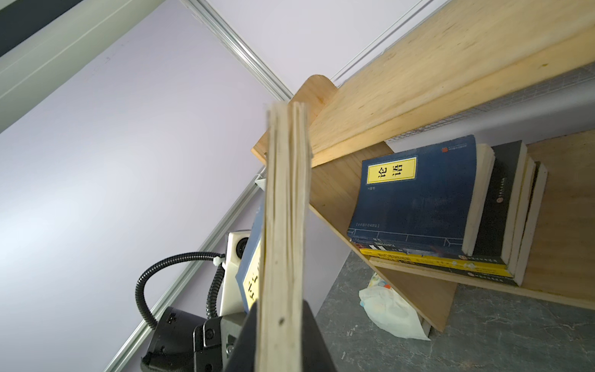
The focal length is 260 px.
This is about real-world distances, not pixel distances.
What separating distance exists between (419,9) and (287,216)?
51.4 centimetres

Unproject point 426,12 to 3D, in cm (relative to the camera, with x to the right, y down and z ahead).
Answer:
(22.0, -28.2, 44.3)

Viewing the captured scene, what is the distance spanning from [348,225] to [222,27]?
69.1cm

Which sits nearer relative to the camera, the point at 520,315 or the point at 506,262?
the point at 506,262

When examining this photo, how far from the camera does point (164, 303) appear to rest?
657 mm

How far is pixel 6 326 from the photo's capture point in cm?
53.4

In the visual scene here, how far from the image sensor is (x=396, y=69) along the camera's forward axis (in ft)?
0.921

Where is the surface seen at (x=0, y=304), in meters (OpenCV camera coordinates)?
(-0.654, 0.243, 0.532)

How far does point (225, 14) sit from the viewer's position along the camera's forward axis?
0.737m

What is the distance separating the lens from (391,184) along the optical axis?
0.403 meters

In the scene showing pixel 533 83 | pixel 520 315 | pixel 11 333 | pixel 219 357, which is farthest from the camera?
pixel 11 333

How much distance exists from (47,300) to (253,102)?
0.716m

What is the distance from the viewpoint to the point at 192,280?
27.80 inches

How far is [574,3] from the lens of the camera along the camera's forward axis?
0.421ft

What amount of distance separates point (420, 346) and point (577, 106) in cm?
47.4

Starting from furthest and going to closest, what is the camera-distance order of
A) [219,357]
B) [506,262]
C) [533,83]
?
[506,262], [219,357], [533,83]

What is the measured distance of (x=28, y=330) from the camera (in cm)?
54.9

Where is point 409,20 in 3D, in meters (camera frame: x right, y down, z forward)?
(0.202, -0.283, 0.466)

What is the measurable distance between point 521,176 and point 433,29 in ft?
0.600

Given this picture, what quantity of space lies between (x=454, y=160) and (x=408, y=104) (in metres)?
0.179

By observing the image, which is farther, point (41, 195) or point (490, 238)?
point (41, 195)

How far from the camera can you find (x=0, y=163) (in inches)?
21.36

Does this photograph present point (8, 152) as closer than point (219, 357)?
No
